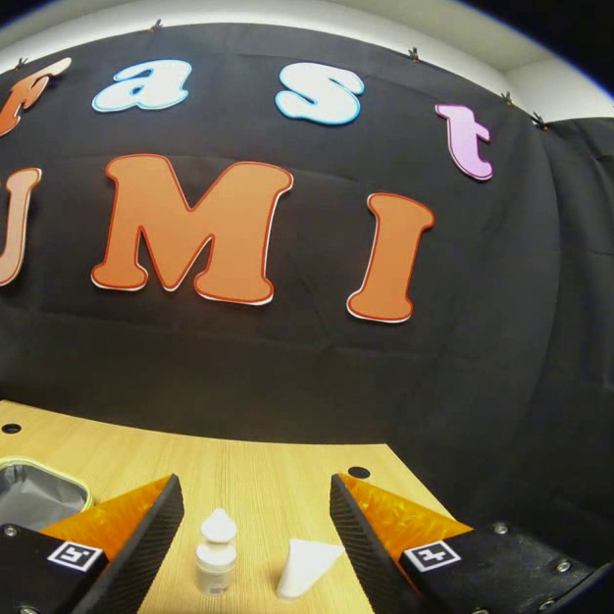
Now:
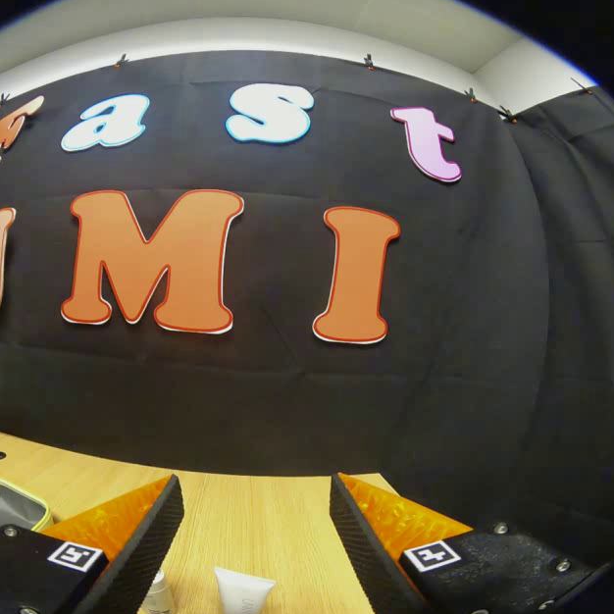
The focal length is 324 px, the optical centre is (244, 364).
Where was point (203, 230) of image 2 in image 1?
[250, 202]
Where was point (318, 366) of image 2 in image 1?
[346, 340]
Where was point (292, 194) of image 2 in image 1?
[338, 176]
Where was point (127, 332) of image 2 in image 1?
[164, 299]
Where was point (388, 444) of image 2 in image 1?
[400, 417]
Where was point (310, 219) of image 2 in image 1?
[354, 201]
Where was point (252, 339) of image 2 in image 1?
[289, 312]
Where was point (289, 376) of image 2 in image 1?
[320, 349]
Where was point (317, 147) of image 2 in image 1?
[364, 133]
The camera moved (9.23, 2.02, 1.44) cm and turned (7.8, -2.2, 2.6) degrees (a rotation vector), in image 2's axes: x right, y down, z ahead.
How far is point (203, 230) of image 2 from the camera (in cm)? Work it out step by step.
Same point in image 1: (250, 202)
Lens distortion: too large to triangulate
Depth by eye ≈ 55.5 cm
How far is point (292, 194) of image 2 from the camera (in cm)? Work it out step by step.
Same point in image 1: (338, 176)
Lens distortion: too large to triangulate
Depth by eye ≈ 54.2 cm
